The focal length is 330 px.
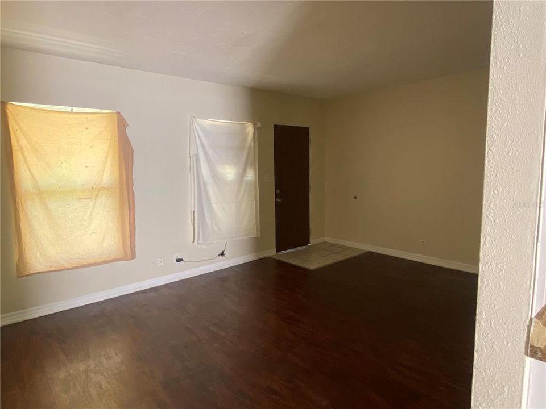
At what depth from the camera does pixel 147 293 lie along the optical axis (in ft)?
12.1

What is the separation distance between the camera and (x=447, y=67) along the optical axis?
12.2 feet

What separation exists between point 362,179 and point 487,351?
464 centimetres

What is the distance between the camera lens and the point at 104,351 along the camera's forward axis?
255 cm

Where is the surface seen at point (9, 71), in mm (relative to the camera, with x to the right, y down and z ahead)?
(-2317, -1167, 2863)

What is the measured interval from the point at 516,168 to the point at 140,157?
3.59 metres

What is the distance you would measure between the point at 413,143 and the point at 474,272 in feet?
6.14

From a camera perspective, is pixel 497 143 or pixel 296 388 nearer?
pixel 497 143

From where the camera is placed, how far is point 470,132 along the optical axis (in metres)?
4.02

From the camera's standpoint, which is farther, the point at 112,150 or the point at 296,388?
the point at 112,150

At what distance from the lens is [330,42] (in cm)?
282

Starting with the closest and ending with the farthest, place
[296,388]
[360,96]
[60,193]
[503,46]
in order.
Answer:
1. [503,46]
2. [296,388]
3. [60,193]
4. [360,96]

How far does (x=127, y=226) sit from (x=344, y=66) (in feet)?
9.67

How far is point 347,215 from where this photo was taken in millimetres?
5547

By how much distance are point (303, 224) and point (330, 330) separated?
2.86 metres

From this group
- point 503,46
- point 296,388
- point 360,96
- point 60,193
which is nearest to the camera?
point 503,46

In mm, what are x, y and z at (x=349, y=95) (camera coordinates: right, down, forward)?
(1235, -1758, 5258)

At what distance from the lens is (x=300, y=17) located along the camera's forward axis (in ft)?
7.59

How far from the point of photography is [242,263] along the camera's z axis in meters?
4.71

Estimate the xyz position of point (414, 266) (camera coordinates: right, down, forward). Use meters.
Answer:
(1.94, 0.85, 4.46)

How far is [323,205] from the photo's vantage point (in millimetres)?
5879

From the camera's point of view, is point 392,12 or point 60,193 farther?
point 60,193

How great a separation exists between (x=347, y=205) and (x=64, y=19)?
4.44m
